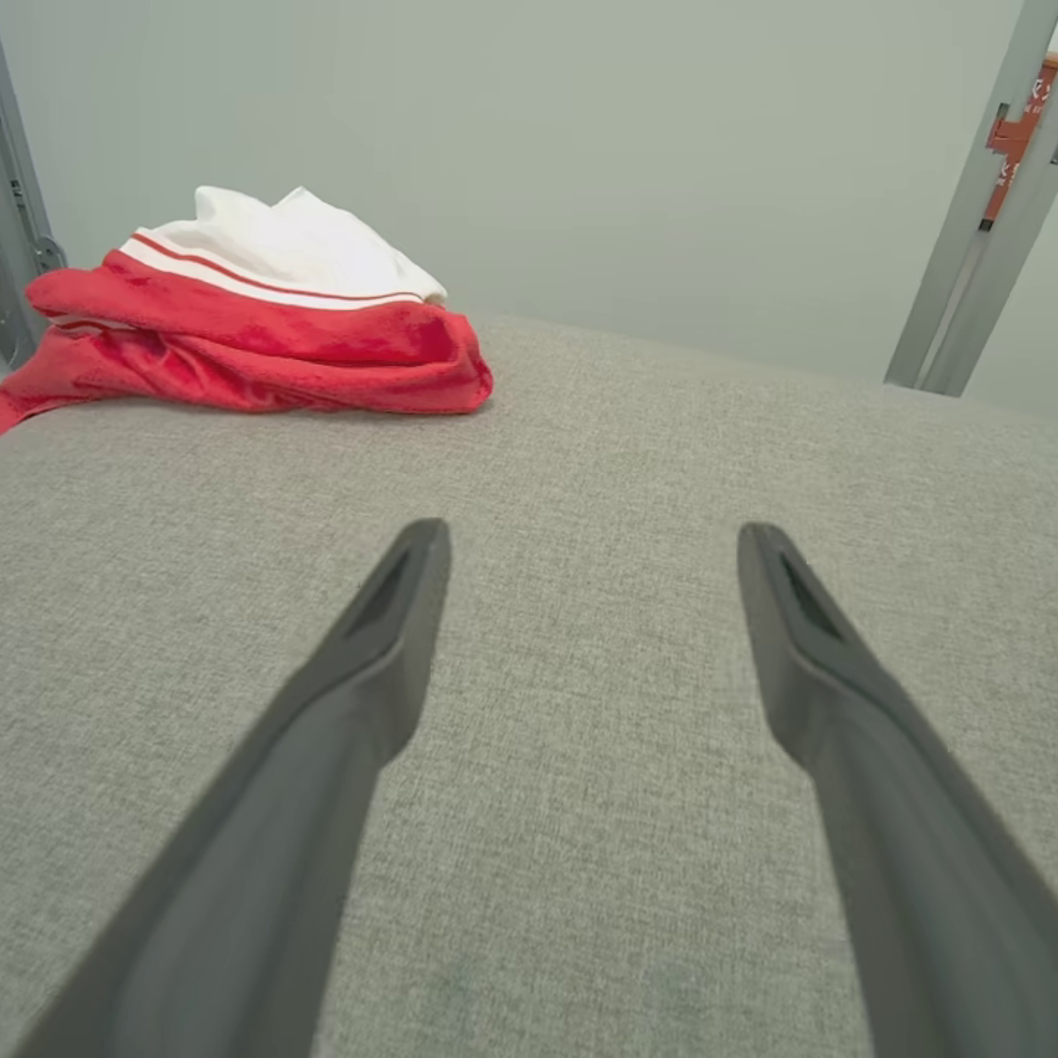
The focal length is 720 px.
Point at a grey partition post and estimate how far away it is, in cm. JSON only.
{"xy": [13, 247], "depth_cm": 81.0}
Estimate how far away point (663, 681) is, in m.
0.224
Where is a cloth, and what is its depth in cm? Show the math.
Pixel: (254, 310)
Edge pixels: (43, 313), (444, 295)
Size in the image = √((444 − 43)² + (313 − 295)²) = 401 px
Real size ≈ 19.6 cm
Distance from the camera = focal length × real size / size in the image = 720 × 19.6 / 401 = 35.2 cm
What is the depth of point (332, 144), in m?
0.719
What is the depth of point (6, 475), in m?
0.292
